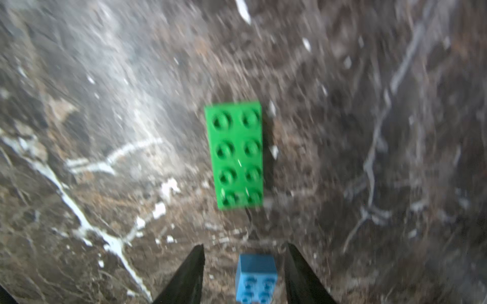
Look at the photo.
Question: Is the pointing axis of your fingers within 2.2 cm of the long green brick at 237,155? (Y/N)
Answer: N

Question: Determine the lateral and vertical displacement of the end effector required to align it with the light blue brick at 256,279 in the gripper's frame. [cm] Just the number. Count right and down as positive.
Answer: [+1.2, +6.3]

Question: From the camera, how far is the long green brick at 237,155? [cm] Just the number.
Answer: 10.4

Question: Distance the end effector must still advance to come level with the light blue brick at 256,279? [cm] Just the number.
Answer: 2.3

